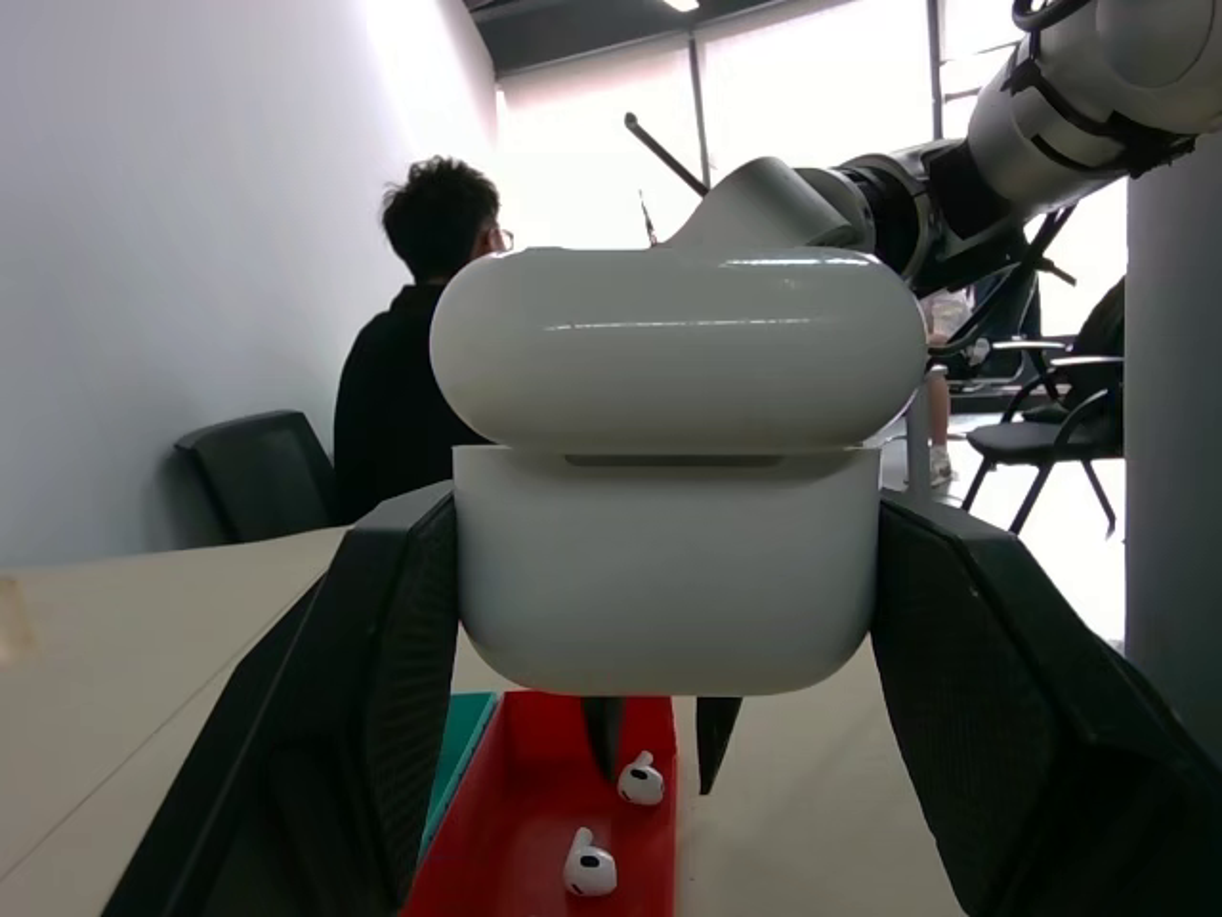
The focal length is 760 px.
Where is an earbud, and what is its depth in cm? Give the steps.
Pixel: (592, 877)
Endpoints: (566, 862), (613, 862)
Apparent span = 613 − 566 = 47 px
Physical span ≈ 1.7 cm
Depth = focal length × physical span ÷ apparent span = 760 × 1.7 ÷ 47 = 27.5 cm
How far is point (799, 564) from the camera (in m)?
0.084
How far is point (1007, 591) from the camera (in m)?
0.068
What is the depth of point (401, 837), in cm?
6.9
